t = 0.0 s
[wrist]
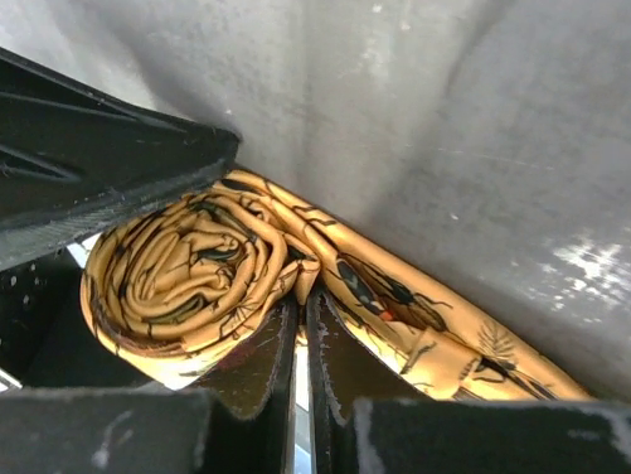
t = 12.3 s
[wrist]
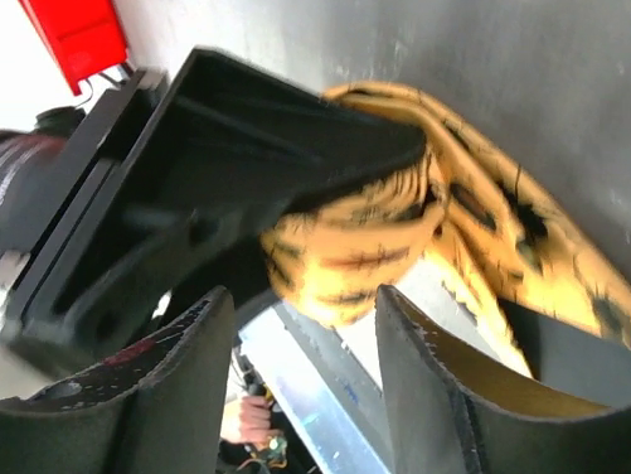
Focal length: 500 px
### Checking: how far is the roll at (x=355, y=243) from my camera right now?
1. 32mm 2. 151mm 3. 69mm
2

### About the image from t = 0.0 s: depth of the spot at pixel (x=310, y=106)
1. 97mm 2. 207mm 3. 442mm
1

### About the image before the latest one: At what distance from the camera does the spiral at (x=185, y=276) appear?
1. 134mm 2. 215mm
1

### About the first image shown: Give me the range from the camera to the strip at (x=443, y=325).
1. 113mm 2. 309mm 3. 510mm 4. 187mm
1

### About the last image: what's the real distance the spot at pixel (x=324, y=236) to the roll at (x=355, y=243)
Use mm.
10mm.

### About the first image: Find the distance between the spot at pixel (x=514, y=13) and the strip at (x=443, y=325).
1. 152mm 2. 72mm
2

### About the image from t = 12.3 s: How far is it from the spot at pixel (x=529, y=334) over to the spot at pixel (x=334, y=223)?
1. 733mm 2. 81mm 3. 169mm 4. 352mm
2

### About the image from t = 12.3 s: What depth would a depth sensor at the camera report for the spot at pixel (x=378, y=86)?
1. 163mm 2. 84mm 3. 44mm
1

